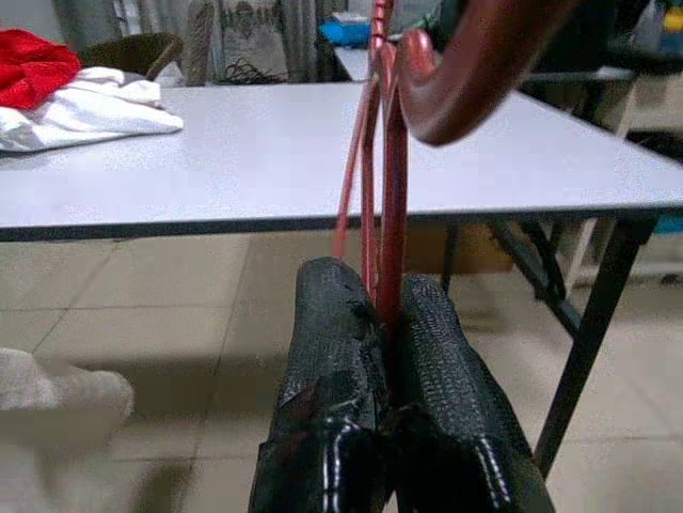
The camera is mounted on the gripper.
Comparing the surface at (570, 199) with the surface at (401, 479), the object at greater depth is the surface at (570, 199).
Of the two, the surface at (233, 176) and the surface at (99, 128), the one nearest the camera is the surface at (233, 176).
From the lens, the surface at (170, 202) is about 41.9 centimeters away.
